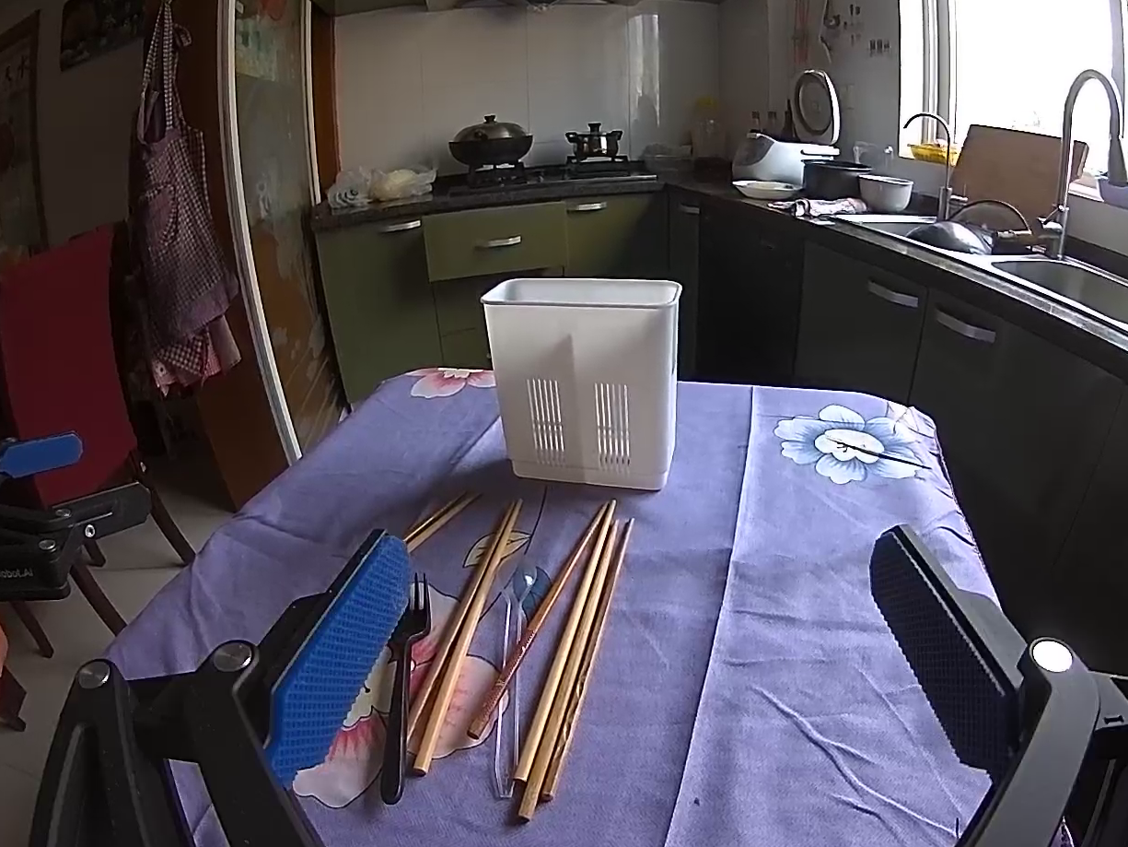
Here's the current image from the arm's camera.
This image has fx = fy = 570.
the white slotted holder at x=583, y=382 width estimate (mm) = 140
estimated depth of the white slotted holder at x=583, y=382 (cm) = 42.1
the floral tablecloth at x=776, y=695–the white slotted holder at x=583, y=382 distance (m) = 0.256
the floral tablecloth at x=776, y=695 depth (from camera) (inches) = 10.8
